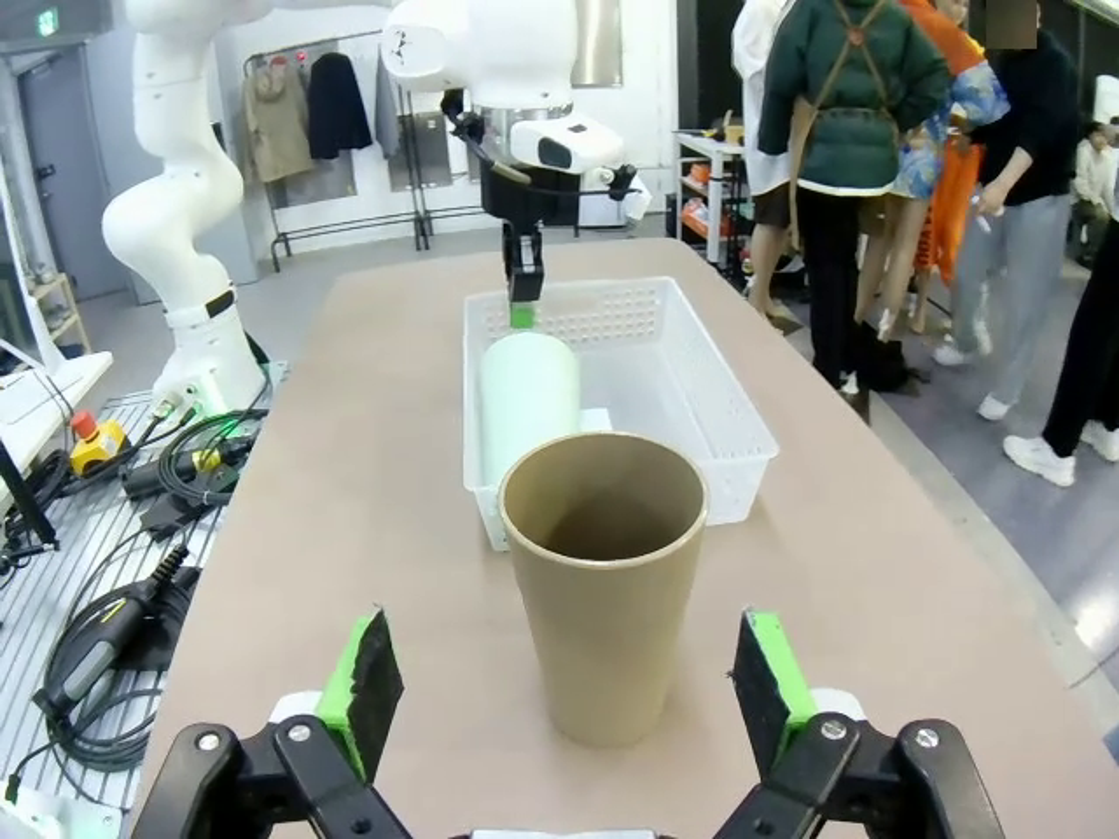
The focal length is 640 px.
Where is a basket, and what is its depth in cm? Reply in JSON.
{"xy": [708, 374], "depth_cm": 53.4}
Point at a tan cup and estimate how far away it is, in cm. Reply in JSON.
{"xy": [604, 579], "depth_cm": 22.6}
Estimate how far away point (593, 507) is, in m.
0.311
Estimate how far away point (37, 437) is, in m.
0.794
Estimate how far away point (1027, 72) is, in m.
1.334
